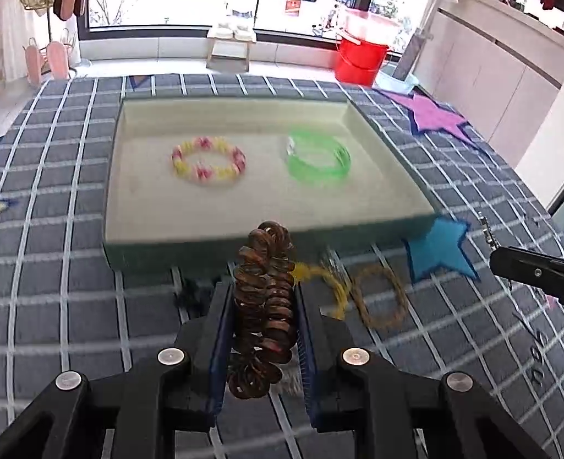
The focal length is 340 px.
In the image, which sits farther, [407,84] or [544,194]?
[407,84]

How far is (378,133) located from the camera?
0.385 meters

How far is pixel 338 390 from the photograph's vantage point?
0.073m

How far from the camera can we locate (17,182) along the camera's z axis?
0.259m

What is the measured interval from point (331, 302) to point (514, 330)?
0.194 metres

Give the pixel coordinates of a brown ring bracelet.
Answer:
(380, 296)

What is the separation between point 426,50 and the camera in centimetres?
192.4

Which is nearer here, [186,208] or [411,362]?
[411,362]

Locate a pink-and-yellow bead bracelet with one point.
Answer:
[207, 161]

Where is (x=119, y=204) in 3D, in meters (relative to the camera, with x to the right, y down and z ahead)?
(-0.140, -0.020, 0.270)

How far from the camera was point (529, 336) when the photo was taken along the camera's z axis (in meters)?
0.260

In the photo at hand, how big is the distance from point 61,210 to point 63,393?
0.819ft

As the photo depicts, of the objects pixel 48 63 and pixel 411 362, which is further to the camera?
pixel 48 63

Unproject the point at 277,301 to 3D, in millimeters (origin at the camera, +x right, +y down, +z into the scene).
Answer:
(-2, 24, 113)

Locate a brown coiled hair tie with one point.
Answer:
[264,307]

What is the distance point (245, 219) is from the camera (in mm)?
288

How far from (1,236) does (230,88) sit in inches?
14.01

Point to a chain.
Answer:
(487, 226)

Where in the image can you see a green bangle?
(319,156)

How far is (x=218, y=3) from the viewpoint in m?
1.698

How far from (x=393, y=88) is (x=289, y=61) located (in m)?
0.698

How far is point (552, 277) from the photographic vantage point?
5.81 inches
